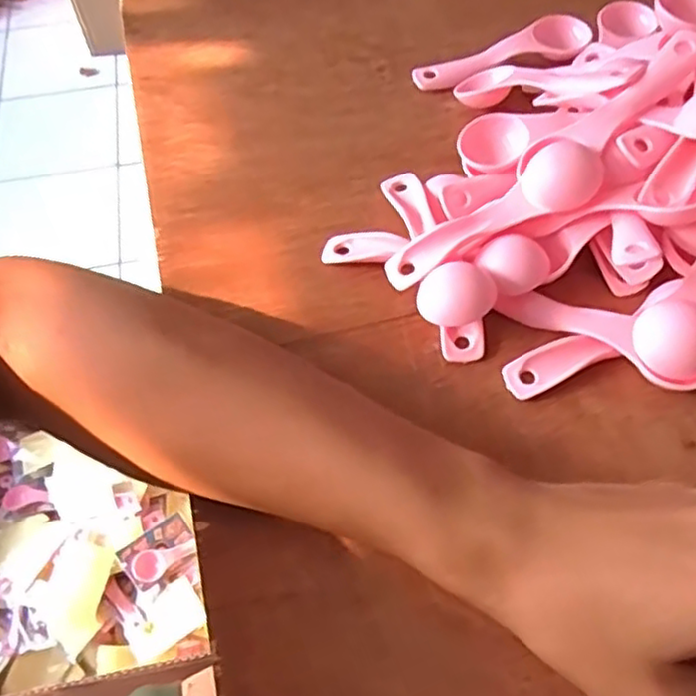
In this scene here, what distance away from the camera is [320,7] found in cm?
51.1

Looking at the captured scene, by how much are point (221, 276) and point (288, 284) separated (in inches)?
1.45

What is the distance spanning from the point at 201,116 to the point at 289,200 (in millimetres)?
98

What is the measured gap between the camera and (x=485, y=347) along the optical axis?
0.338 meters

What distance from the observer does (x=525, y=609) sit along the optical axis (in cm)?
23.6

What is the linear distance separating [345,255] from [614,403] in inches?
6.05

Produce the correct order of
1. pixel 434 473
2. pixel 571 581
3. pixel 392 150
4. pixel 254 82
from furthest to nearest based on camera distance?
1. pixel 254 82
2. pixel 392 150
3. pixel 434 473
4. pixel 571 581

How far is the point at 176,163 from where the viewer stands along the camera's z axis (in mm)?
416

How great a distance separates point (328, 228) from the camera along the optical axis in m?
0.386

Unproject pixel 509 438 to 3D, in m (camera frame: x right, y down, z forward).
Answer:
(0.074, 0.041, 0.317)

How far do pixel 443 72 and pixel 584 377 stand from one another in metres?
0.230

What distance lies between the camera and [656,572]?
0.220 metres

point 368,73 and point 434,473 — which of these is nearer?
point 434,473

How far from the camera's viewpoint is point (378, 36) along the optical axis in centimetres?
48.0

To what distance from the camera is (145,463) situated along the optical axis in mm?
282

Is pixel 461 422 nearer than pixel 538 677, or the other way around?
pixel 538 677

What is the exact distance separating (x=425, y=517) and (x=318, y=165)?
0.793 ft

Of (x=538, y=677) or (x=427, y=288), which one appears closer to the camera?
(x=538, y=677)

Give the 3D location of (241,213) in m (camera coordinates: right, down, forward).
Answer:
(-0.061, -0.077, 0.395)

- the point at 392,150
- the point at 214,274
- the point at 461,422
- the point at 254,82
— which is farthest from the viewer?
the point at 254,82

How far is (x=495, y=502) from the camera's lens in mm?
251

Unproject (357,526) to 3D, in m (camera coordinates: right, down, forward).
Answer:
(0.004, 0.068, 0.263)

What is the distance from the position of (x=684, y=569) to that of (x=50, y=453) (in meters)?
0.957
